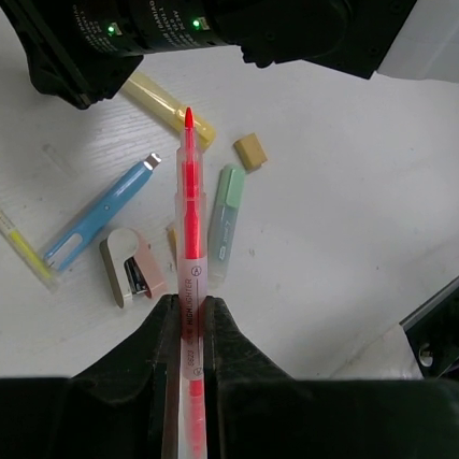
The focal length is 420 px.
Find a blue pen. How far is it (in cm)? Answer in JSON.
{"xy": [100, 213], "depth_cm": 35.1}
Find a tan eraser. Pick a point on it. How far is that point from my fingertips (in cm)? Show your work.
Where the fingertips would meet: at (196, 304), depth ≈ 14.9 cm
Tan eraser: at (250, 152), depth ≈ 42.9 cm
Ahead = object depth − fingertip depth = 42.9 − 14.9 = 28.0 cm
Right of the fingertips ≈ 4.5 cm
Down from the fingertips ≈ -12.5 cm
Total distance = √(ahead² + right² + down²) = √(28.0² + 4.5² + (-12.5)²) = 31.0 cm
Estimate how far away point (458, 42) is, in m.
0.177
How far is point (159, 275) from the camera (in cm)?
35.8
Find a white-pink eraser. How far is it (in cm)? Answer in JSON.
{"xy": [132, 269], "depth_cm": 34.9}
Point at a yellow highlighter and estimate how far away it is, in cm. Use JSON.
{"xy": [168, 106], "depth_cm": 39.2}
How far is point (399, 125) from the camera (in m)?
0.561
